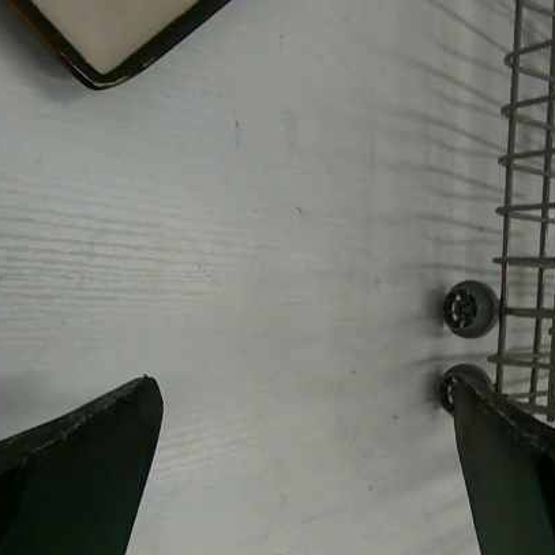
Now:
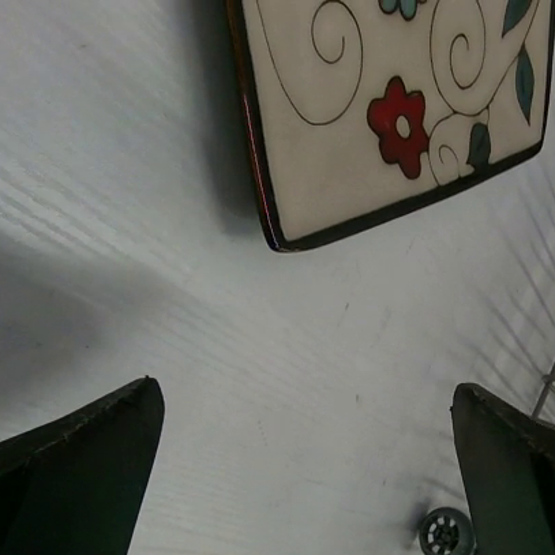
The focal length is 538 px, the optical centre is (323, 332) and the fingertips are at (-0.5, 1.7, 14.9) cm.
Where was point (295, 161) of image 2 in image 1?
out of view
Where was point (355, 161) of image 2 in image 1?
out of view
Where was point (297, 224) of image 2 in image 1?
[106, 53]
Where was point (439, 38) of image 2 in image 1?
out of view
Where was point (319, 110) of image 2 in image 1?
out of view
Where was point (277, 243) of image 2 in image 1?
[94, 81]
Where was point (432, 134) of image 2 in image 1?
out of view
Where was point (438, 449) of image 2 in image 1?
[426, 233]
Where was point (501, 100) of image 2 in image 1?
out of view
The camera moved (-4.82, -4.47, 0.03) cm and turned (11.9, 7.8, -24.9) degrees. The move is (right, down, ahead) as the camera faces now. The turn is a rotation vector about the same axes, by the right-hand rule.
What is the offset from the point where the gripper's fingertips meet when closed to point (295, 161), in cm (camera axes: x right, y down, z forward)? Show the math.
In image 1: out of view, so can't triangulate
Depth: about 17.9 cm
Right of the camera = (x - centre x) * depth / focal length = (295 - 323) * 17.9 / 538 = -0.9 cm
Down from the camera = (y - centre y) * depth / focal length = (161 - 332) * 17.9 / 538 = -5.7 cm
Offset = (right, down, depth) - fingertips = (-0.9, -5.7, 17.9) - (-0.5, 1.7, 14.9) = (-0.4, -7.4, 3.0) cm
Between the fingers? no
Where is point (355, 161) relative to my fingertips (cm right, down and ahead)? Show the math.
In image 1: out of view, so can't triangulate
Depth: about 20.1 cm
Right of the camera = (x - centre x) * depth / focal length = (355 - 323) * 20.1 / 538 = 1.2 cm
Down from the camera = (y - centre y) * depth / focal length = (161 - 332) * 20.1 / 538 = -6.4 cm
Offset = (right, down, depth) - fingertips = (1.2, -6.4, 20.1) - (-0.5, 1.7, 14.9) = (1.7, -8.1, 5.2) cm
Between the fingers? no
